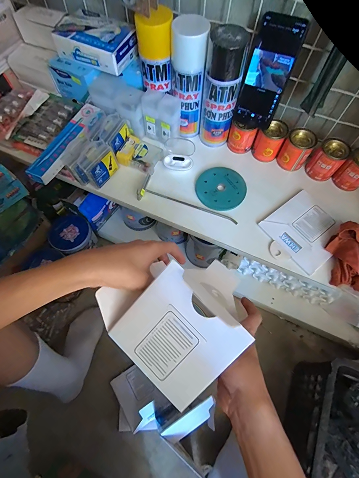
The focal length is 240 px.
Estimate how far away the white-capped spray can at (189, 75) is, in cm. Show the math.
Opposite edges: (190, 13), (190, 137)
Actual span ≈ 24.0 cm
Span in pixels = 137 - 13 = 124 px
Distance from the camera = focal length * actual span / span in pixels = 240 * 24.0 / 124 = 46.5 cm
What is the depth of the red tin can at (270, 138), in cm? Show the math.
Opposite edges: (281, 120), (259, 161)
Actual span ≈ 9.8 cm
Span in pixels = sqrt((281 - 259)^2 + (161 - 120)^2) = 47 px
Distance from the camera = focal length * actual span / span in pixels = 240 * 9.8 / 47 = 50.0 cm
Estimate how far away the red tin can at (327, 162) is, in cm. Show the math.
Opposite edges: (343, 141), (310, 178)
Actual span ≈ 10.1 cm
Span in pixels = sqrt((343 - 310)^2 + (178 - 141)^2) = 50 px
Distance from the camera = focal length * actual span / span in pixels = 240 * 10.1 / 50 = 48.5 cm
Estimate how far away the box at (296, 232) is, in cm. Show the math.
Opposite edges: (279, 207), (330, 258)
Actual span ≈ 13.8 cm
Span in pixels = sqrt((330 - 279)^2 + (258 - 207)^2) = 72 px
Distance from the camera = focal length * actual span / span in pixels = 240 * 13.8 / 72 = 46.0 cm
